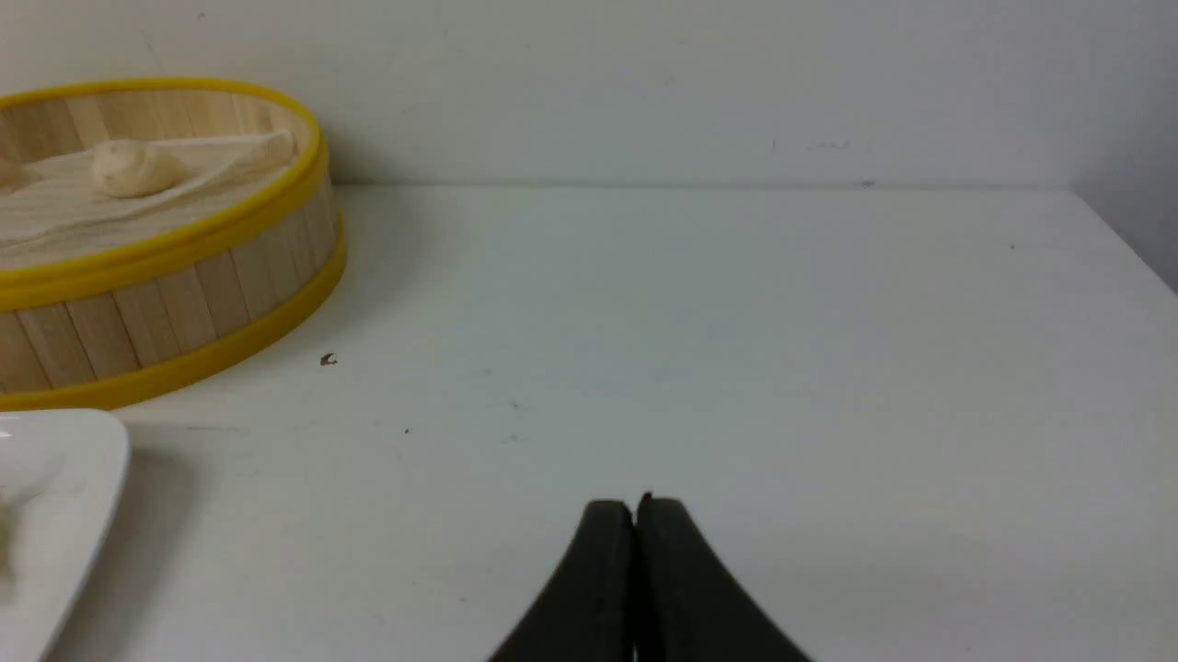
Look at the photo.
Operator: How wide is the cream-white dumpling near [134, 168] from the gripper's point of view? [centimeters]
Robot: I'd estimate 3.4 centimeters.
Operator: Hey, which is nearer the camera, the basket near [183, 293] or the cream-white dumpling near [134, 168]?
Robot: The basket is closer to the camera.
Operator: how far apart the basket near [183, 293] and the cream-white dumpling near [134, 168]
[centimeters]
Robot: Just about 16.9 centimeters.
